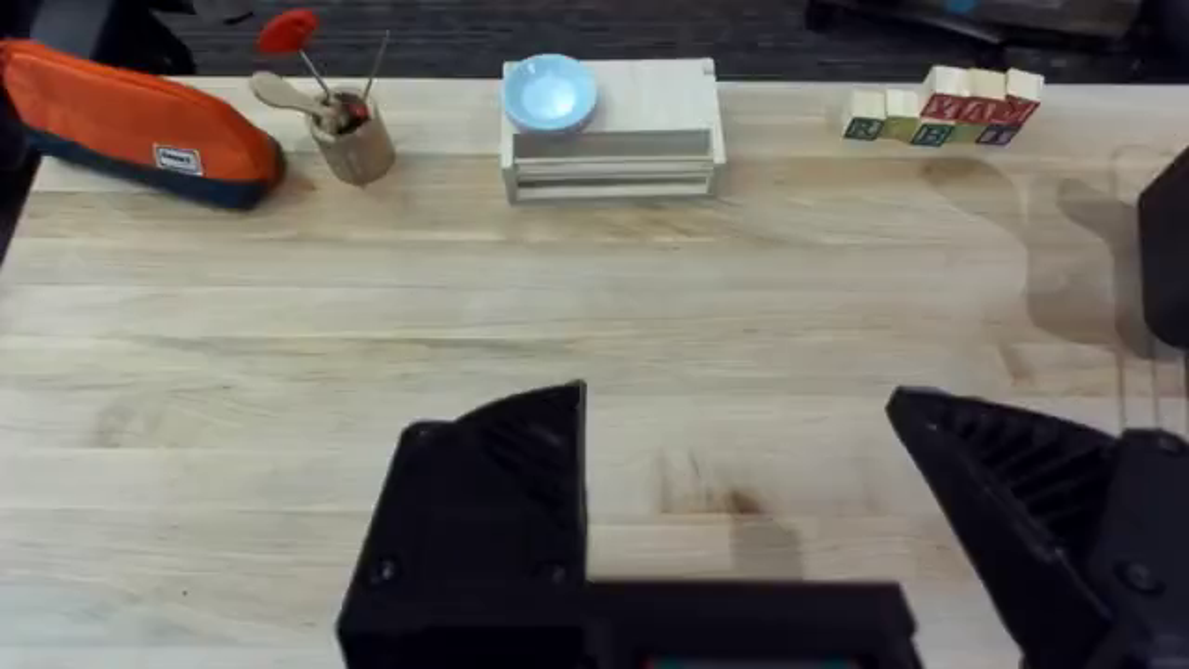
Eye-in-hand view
- gripper aperture needed for the light blue dish?
- 7.9 centimetres, roughly.
- From where this photo was taken, how far away is the light blue dish?
- 56.9 centimetres.
